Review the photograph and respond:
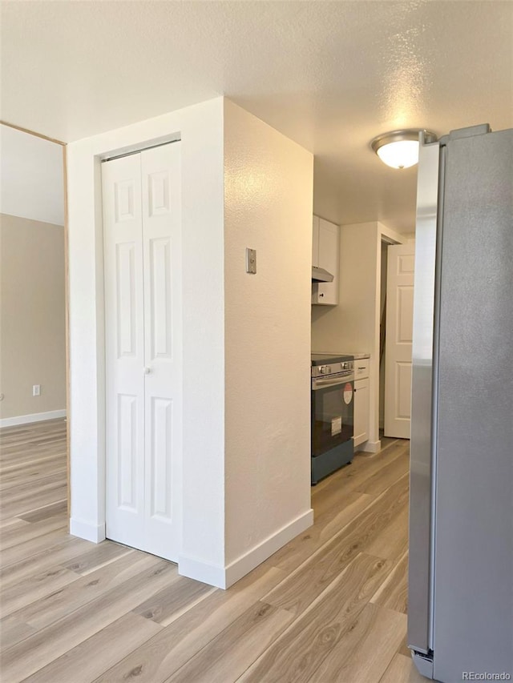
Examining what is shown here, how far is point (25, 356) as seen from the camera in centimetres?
557

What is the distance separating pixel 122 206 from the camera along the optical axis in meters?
2.46

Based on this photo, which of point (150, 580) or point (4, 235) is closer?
point (150, 580)

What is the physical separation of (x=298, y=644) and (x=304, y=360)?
1425mm

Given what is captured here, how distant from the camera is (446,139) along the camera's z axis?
4.89 feet

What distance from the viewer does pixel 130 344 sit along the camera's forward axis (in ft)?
8.09

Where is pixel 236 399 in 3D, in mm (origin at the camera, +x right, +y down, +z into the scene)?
(-94, 264, 2131)

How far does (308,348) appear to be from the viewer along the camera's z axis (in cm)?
277

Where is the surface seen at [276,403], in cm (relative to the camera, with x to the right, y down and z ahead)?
(10, 32, 245)

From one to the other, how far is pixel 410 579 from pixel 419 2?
1.85 m

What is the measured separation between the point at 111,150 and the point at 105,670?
2281mm

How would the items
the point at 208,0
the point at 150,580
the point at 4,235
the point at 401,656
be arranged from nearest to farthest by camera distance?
the point at 208,0
the point at 401,656
the point at 150,580
the point at 4,235

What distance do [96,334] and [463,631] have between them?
82.0 inches

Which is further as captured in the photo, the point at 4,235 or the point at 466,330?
the point at 4,235

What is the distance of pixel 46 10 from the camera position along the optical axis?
1.46 m

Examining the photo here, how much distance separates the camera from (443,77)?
6.09 feet

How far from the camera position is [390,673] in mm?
1579

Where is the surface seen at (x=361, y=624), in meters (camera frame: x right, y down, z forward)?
(0.42, 1.12, 1.84)

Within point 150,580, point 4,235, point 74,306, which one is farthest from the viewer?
point 4,235

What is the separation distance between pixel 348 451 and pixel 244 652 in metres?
2.42

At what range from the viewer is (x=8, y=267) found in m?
5.38

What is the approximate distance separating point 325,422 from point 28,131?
2689 millimetres
